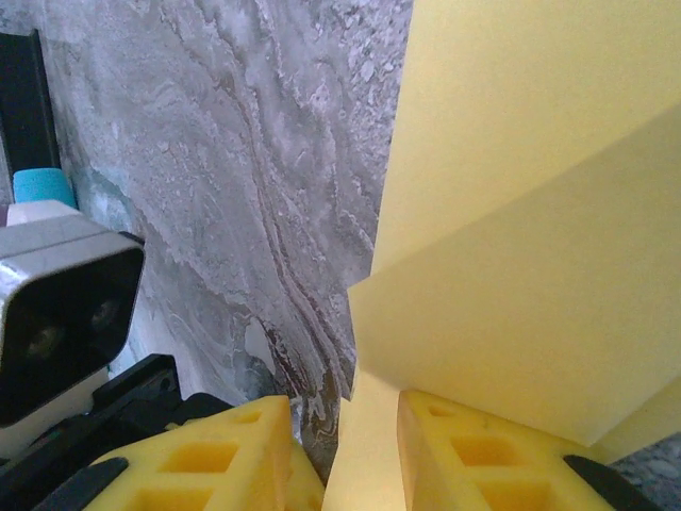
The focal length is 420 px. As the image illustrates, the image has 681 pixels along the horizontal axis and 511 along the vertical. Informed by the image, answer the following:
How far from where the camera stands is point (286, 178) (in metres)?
0.121

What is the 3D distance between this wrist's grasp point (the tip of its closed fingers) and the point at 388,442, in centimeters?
1.8

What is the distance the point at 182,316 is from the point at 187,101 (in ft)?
0.349

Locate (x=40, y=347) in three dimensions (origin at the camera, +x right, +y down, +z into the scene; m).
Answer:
(-0.071, 0.022, 0.097)

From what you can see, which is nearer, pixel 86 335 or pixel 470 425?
pixel 470 425

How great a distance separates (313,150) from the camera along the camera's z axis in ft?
0.360

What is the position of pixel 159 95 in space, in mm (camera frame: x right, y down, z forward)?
(-82, -72, 186)

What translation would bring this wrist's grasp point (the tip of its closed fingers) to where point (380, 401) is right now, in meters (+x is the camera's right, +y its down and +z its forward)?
(0.008, 0.001, 0.009)

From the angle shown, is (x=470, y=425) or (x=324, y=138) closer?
(x=470, y=425)

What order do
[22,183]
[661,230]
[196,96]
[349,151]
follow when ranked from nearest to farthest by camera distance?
1. [661,230]
2. [349,151]
3. [196,96]
4. [22,183]

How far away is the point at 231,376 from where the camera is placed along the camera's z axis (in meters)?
0.177

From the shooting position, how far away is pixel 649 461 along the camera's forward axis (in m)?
0.062

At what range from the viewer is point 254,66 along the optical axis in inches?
4.88

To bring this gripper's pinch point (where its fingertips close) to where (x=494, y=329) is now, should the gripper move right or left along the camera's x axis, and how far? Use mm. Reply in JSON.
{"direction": "right", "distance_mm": 27}

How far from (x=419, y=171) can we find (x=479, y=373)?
0.041 m

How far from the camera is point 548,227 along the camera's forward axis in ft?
0.216

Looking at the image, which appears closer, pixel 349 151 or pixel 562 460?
pixel 562 460

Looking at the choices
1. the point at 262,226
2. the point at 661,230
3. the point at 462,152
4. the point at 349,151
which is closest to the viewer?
the point at 661,230

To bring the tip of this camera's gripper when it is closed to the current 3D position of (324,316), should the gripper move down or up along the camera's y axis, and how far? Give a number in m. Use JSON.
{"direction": "up", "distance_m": 0.018}

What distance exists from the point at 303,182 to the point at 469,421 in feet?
0.238

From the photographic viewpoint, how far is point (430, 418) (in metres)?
0.076

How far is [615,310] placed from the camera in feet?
0.198

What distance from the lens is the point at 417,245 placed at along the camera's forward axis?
86 millimetres

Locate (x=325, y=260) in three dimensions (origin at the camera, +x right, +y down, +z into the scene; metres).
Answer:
(-0.005, 0.001, 0.114)

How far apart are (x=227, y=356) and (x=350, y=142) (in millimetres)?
117

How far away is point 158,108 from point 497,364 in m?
0.183

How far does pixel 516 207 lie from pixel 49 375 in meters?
0.115
